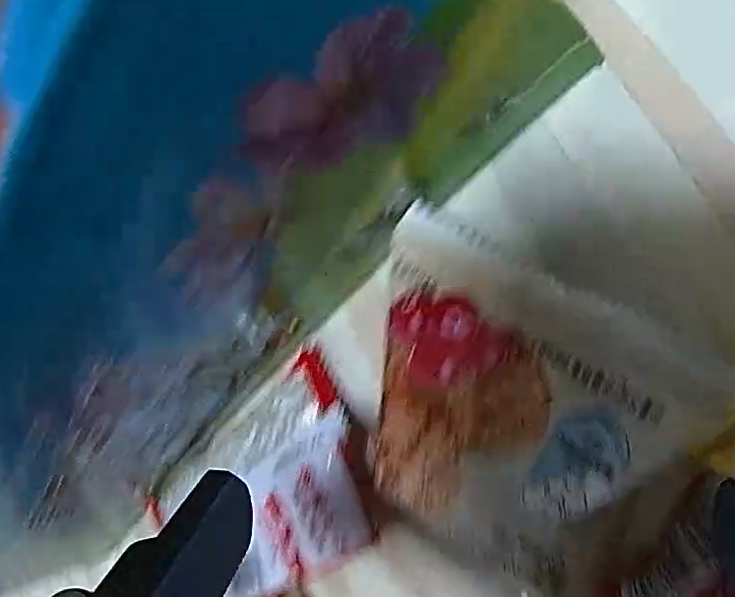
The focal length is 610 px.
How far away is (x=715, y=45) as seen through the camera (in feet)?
0.474

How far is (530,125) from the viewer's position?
17.5 centimetres

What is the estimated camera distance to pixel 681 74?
0.150 metres

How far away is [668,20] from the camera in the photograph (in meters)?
0.151

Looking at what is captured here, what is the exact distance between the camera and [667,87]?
0.502ft

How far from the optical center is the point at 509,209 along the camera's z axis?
0.583ft

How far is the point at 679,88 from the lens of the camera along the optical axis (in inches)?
5.95

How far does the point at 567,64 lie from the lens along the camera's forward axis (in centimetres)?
15.0
